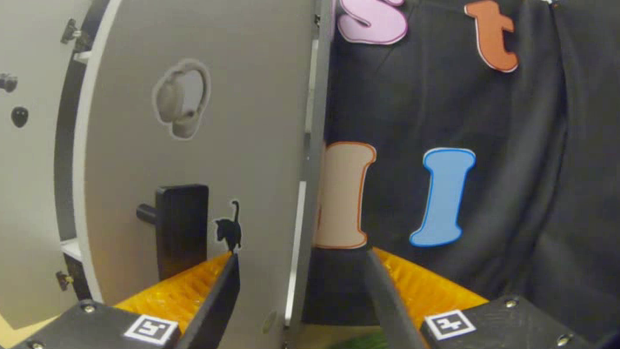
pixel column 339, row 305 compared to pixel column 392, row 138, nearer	pixel column 392, row 138
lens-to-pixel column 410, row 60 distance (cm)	61
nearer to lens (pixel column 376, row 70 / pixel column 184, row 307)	pixel column 184, row 307
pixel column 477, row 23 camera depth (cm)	58
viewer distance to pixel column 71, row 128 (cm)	40
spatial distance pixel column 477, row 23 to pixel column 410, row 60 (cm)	28
